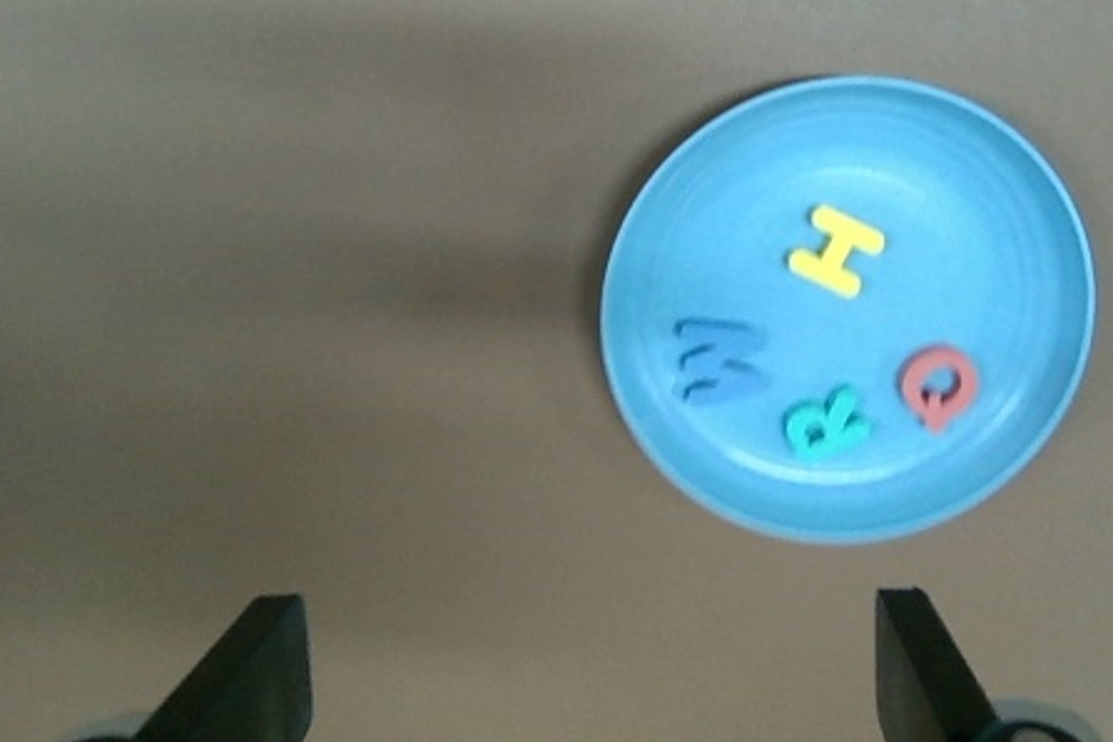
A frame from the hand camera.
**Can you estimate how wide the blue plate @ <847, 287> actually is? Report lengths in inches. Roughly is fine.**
roughly 8 in

